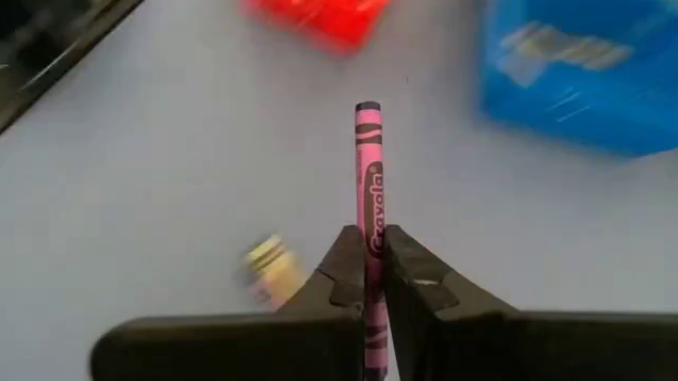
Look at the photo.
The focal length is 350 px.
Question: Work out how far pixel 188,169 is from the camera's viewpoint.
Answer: 200 mm from the camera.

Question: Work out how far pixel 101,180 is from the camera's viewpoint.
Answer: 191 mm from the camera.

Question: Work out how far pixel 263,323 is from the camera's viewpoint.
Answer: 35 mm from the camera.

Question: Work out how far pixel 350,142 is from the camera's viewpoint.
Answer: 219 mm from the camera.

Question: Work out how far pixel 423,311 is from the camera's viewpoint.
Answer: 66 mm from the camera.

